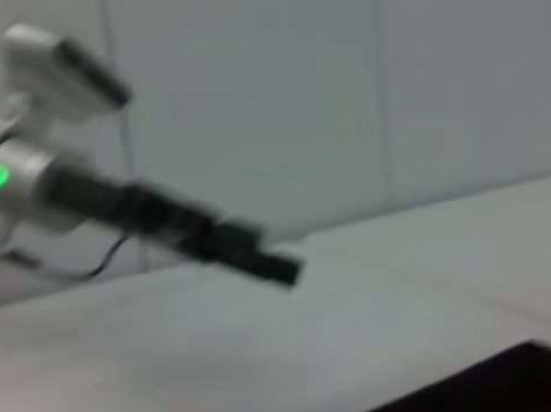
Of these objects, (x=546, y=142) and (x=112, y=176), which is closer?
(x=112, y=176)

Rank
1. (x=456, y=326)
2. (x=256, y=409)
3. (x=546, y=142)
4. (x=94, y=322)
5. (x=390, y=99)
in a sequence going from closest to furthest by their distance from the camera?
(x=256, y=409) < (x=456, y=326) < (x=94, y=322) < (x=390, y=99) < (x=546, y=142)

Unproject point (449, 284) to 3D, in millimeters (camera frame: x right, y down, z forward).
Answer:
(175, 79, 708)

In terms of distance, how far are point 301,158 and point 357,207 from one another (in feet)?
0.413

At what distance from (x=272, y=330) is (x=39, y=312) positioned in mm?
279

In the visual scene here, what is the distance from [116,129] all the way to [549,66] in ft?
2.445

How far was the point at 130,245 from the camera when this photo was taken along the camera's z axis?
0.859 m

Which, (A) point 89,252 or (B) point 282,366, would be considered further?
(A) point 89,252

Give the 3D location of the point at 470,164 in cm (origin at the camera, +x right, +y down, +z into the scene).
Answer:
(31.1, -6.6, 112.4)

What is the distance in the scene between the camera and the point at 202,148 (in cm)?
88.8

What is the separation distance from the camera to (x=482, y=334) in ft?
1.909

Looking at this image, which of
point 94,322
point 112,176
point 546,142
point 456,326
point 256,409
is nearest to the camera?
point 256,409

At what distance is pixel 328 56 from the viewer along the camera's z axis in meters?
0.959

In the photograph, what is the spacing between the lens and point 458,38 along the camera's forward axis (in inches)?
42.03

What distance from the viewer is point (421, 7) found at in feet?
3.359

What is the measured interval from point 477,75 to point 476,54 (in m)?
0.034

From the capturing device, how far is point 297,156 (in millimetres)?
962

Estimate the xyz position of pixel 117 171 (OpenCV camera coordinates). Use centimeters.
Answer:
(-19.3, -4.2, 83.7)

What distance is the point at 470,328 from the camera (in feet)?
1.961

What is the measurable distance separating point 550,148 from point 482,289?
24.03 inches

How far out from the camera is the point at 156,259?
87.8 centimetres

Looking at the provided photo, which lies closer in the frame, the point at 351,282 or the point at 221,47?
the point at 351,282

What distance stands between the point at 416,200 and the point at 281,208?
24.2cm
